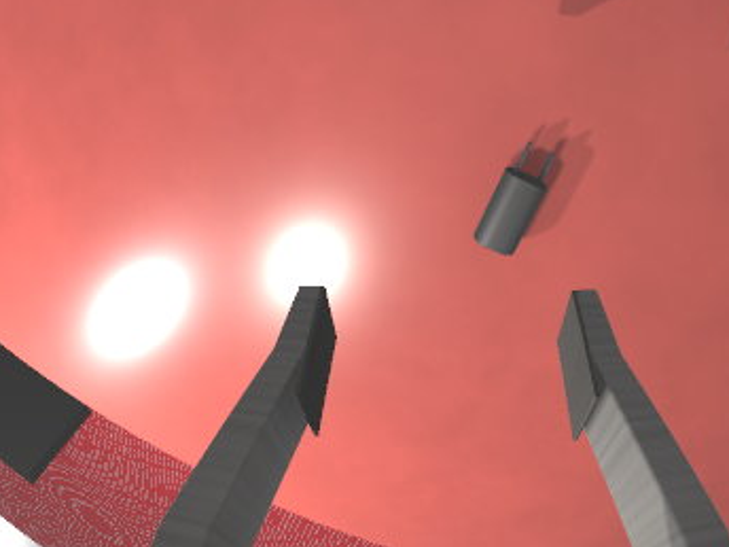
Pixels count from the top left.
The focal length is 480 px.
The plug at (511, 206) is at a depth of 224 millimetres.
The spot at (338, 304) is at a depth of 293 millimetres.
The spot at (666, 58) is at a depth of 187 millimetres.
